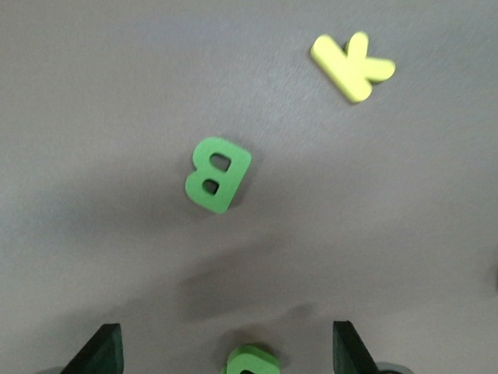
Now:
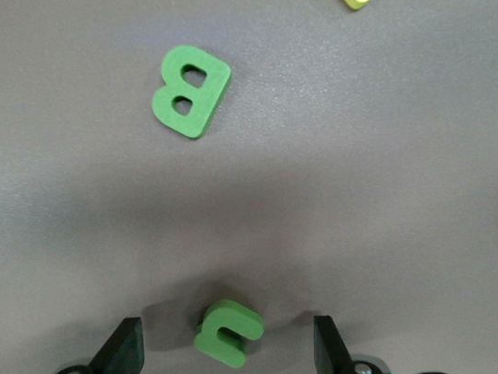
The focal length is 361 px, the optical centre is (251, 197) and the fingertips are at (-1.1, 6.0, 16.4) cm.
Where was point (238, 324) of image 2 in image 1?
[258, 367]
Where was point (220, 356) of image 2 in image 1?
out of view
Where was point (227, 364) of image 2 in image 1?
out of view
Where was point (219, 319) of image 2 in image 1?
[242, 363]
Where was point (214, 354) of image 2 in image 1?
out of view
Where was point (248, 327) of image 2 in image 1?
[267, 369]
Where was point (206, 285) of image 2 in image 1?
[230, 332]
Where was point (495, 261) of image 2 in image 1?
[478, 309]
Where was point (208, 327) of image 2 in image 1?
[232, 370]
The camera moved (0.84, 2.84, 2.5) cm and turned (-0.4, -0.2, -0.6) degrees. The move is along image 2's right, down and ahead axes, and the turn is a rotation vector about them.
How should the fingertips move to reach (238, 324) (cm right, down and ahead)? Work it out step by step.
Match in image 1: (258, 367)
Lens distortion: small
Without the rotation = (258, 367) rotated by (0.4, 0.2, 0.6) degrees = (257, 364)
Disparity in y = 364 - 324 = 40 px
Pixels from centre = 364 - 197 = 167 px
Depth = (focal length · move down - pixels from centre · move ahead) / disparity = (361 · 2.84 - 167 · 2.5) / 40 = (1025.24 - 417.5) / 40 = 607.74 / 40 = 15.2 cm
Right of the camera = (x - centre x) · depth / focal length = (238 - 251) · 15.2 / 361 = -0.5 cm
Down from the camera = (y - centre y) · depth / focal length = (324 - 197) · 15.2 / 361 = 5.3 cm
From the fingertips = (right, down, depth) - fingertips = (-0.5, 5.3, 15.2) - (-1.1, 6.0, 16.4) = (0.6, -0.7, -1.2) cm
Between the fingers? yes
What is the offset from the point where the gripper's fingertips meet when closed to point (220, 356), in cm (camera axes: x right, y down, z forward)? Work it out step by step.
Match in image 1: out of view, so can't triangulate
Estimated depth ≈ 14.9 cm
Right of the camera = (x - centre x) · depth / focal length = (220 - 251) · 14.9 / 361 = -1.3 cm
Down from the camera = (y - centre y) · depth / focal length = (356 - 197) · 14.9 / 361 = 6.6 cm
From the fingertips = (right, down, depth) - fingertips = (-1.3, 6.6, 14.9) - (-1.1, 6.0, 16.4) = (-0.2, 0.6, -1.5) cm
Between the fingers? yes
